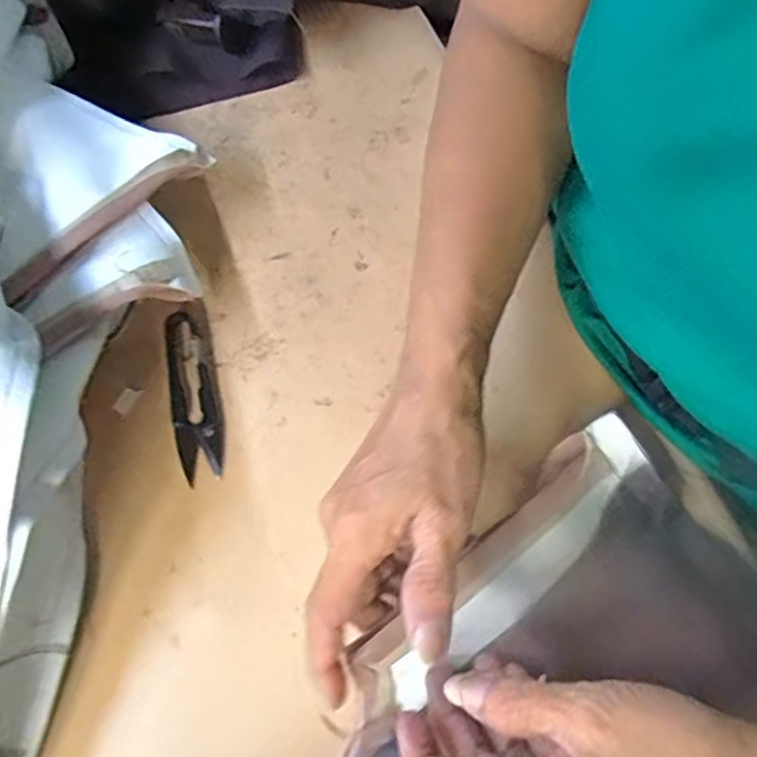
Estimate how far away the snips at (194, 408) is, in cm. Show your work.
Edge pixels: (169, 315), (193, 486)
Real size ~ 9.4 cm
Apparent size = sqrt((193 - 169)**2 + (486 - 315)**2) = 173 px
Focal length ~ 670 px
Distance = focal length * real size / apparent size = 670 * 9.4 / 173 = 36.4 cm
